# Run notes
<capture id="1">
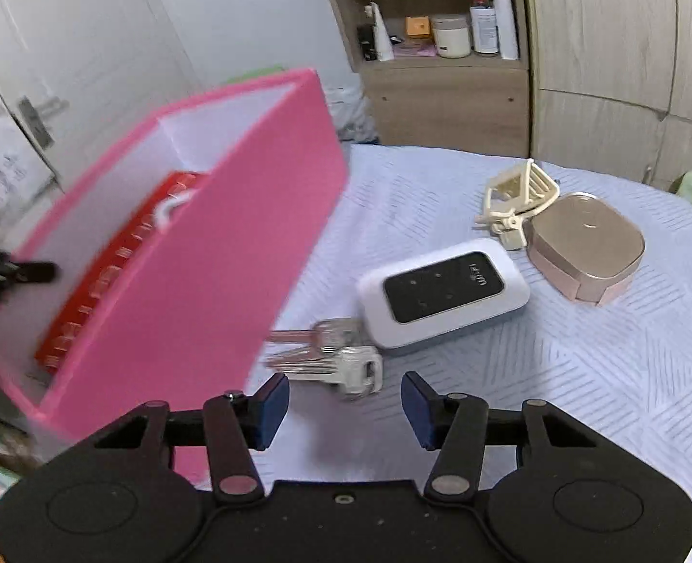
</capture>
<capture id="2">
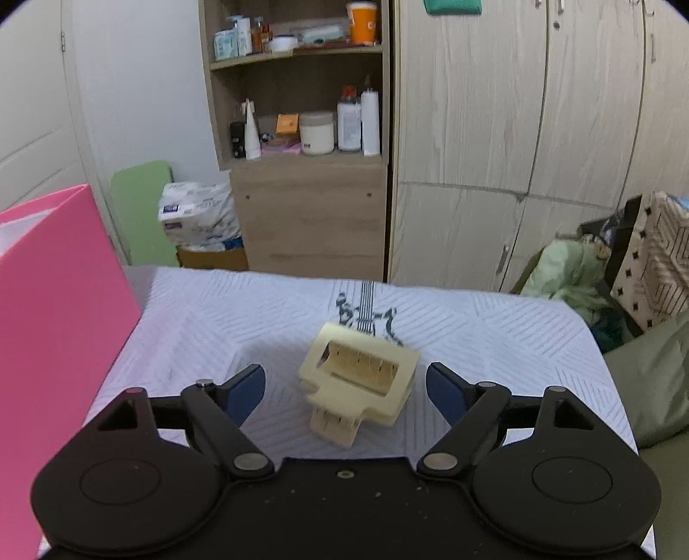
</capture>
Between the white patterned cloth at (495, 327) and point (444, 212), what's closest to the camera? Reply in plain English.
I'd say the white patterned cloth at (495, 327).

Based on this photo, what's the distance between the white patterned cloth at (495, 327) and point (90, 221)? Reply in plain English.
Just about 271 millimetres.

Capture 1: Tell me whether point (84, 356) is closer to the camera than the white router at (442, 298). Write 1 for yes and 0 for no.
1

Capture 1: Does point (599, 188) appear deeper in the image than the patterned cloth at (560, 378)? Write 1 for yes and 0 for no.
1

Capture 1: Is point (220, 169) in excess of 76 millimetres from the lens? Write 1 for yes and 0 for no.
1

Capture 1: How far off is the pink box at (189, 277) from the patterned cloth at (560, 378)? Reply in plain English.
They're about 193 millimetres apart.

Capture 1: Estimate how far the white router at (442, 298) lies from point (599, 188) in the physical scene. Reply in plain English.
188 millimetres

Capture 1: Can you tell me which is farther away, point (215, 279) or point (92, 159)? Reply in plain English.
That's point (92, 159).

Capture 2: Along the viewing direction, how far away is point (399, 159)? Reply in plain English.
772 millimetres or so.

